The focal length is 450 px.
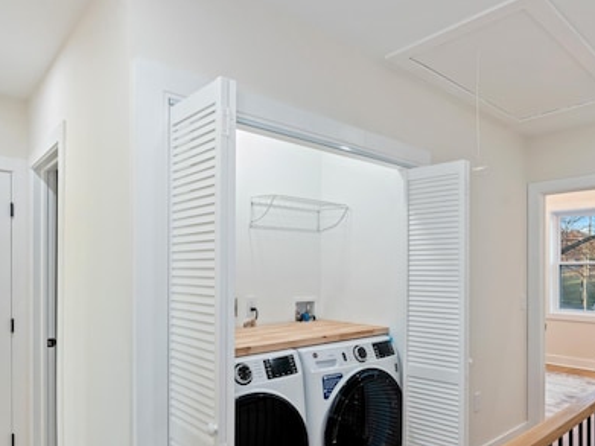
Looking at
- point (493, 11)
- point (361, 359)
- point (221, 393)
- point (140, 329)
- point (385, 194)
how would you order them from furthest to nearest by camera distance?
1. point (385, 194)
2. point (361, 359)
3. point (493, 11)
4. point (140, 329)
5. point (221, 393)

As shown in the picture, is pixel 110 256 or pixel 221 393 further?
pixel 110 256

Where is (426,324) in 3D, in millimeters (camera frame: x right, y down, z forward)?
(734, 578, 2427)

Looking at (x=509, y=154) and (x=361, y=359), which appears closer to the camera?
(x=361, y=359)

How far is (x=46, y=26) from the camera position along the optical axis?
2.32 m

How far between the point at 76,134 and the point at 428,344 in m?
2.09

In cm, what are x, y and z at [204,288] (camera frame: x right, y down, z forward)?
(-30, 22, 148)

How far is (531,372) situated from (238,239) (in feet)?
8.79

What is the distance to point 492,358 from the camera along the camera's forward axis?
3.21 metres

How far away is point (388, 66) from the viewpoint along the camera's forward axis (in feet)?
8.54

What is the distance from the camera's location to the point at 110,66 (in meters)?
1.89

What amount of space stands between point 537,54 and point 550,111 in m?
0.98

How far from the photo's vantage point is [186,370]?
5.14ft

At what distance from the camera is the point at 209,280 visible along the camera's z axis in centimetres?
145

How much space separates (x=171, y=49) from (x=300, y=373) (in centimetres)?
152

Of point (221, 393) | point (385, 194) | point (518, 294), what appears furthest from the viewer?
point (518, 294)

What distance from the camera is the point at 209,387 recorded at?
1424 millimetres

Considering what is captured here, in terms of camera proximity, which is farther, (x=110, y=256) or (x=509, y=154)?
(x=509, y=154)

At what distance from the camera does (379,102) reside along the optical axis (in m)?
2.55

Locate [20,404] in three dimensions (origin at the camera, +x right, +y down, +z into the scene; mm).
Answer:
(-1862, 1237, 3131)

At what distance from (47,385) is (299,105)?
245 cm

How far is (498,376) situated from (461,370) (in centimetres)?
132

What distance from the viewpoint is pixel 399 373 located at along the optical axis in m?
2.60
